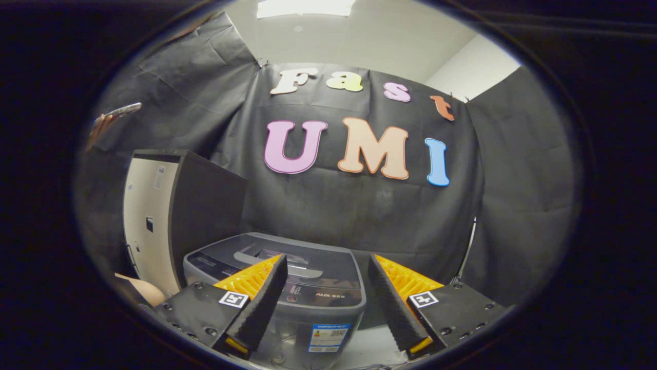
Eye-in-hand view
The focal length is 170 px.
Operator: Tell me which of point <308, 93> and point <240, 298> is more distant from the lens.
Robot: point <308, 93>
Operator: Tell me the distance from the viewpoint to the booth wall seen at <370, 215>. I need it in mm.
Robot: 681 mm
Operator: Compute the depth of point <359, 226> in camera coordinates. I need it in mm.
Robot: 677 mm
Operator: If you measured straight from the booth wall seen at <370, 215> to point <240, 298> with a ruler, what would you get? I need it in mm.
Robot: 655 mm
Operator: What depth would a depth sensor at the camera report for point <229, 141>? I need it in mm.
Robot: 677 mm
Operator: Compute the depth of point <461, 150> in camera coordinates. I need it in mm.
Robot: 723 mm
